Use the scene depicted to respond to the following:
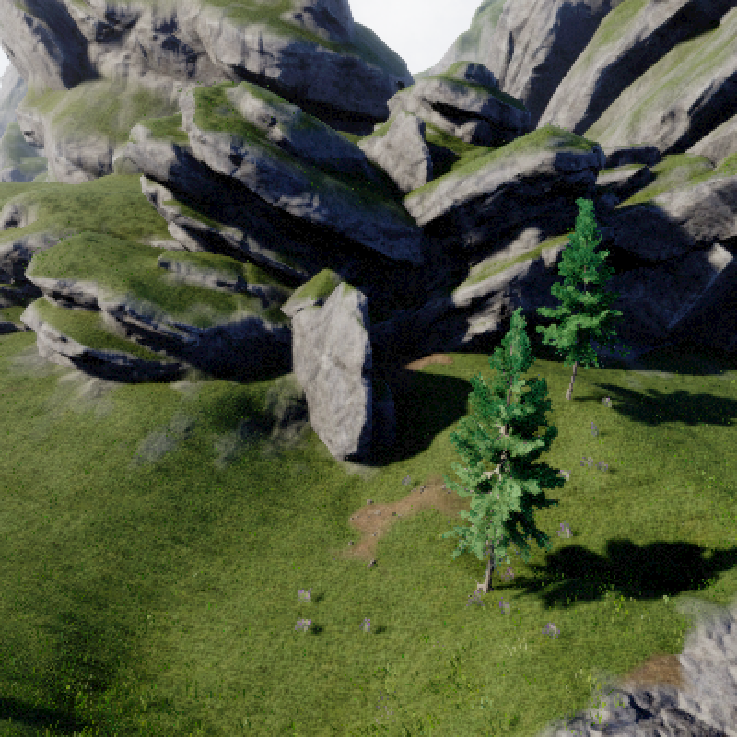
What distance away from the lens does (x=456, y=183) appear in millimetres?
34707

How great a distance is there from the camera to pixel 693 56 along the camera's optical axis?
158 feet

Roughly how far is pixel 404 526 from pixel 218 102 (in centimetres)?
2713

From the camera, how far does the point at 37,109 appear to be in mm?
62929

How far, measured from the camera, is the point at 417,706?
1827cm

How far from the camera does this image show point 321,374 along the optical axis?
33620 mm

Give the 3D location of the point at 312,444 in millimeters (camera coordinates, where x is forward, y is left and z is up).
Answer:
(33480, 2906, -4222)

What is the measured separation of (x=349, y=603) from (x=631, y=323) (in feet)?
91.6

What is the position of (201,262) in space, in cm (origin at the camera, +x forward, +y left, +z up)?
(3720, 977, 643)

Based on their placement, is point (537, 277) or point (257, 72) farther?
point (257, 72)

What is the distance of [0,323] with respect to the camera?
41.2 metres

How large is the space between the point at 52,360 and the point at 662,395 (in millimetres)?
35365

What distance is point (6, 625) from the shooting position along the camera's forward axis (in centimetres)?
2236

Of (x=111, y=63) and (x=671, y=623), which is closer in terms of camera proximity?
(x=671, y=623)

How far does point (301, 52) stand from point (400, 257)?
28113 millimetres

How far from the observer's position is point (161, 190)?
39281 mm

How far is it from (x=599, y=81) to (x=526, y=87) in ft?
30.9

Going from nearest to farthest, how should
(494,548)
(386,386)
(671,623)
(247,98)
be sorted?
(671,623) → (494,548) → (386,386) → (247,98)

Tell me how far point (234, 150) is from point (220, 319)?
9551 mm

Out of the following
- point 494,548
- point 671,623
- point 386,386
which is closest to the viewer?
point 671,623

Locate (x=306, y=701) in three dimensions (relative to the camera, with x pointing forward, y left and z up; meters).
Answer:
(20.04, 1.91, -11.02)

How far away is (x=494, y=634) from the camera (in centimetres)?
1937

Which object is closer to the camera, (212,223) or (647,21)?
(212,223)
